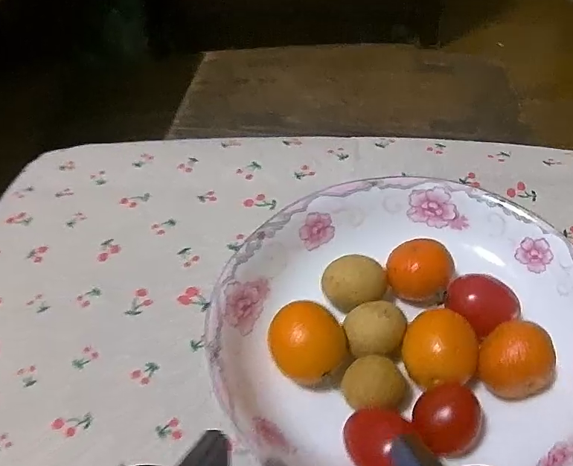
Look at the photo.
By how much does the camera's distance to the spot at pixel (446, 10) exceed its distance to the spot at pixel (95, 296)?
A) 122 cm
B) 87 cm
B

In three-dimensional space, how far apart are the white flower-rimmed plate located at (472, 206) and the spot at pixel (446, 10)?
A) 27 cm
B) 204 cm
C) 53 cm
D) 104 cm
D

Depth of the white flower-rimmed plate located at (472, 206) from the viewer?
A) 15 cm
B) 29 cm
B

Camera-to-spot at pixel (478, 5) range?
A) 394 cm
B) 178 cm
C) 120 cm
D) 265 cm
C

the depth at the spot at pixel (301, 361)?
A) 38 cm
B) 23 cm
B

